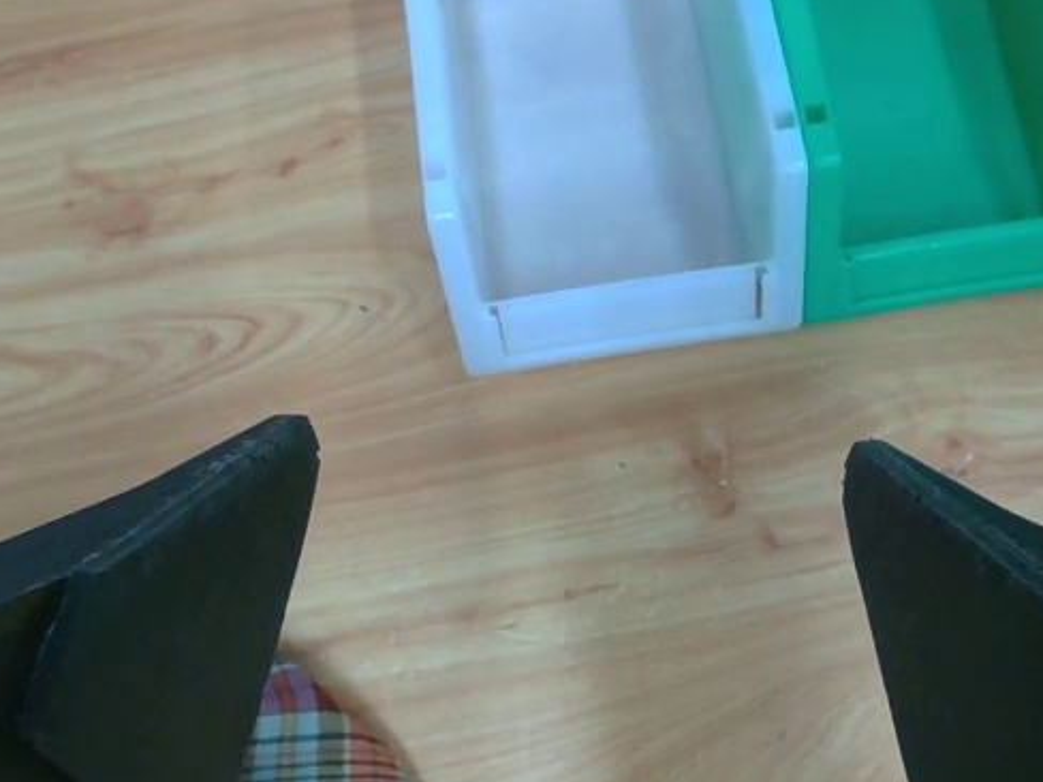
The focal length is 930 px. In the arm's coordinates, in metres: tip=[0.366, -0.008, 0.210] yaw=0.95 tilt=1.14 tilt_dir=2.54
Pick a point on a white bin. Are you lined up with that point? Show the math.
White bin: at (620, 313)
Going straight down, the gripper lands at: (604, 526)
Gap right in the image ~ 0.006 m
Gap up in the image ~ 0.069 m
Image right, in the arm's axes = (cos(yaw), sin(yaw)) = (cos(0.95), sin(0.95)) = (0.582, 0.813)
Image up, in the arm's axes = (-sin(yaw), cos(yaw)) = (-0.813, 0.582)
Move = gap right * image right + gap up * image up = 0.006 * (0.582, 0.813) + 0.069 * (-0.813, 0.582) = (-0.053, 0.045) m
Target = tip + move = (0.366, -0.008) + (-0.053, 0.045) = (0.313, 0.037) m
Length of the move = sqrt((-0.053)**2 + 0.045**2) = 0.070 m
Lined up (within 0.02 m)? 0.070 >= 0.02, so no
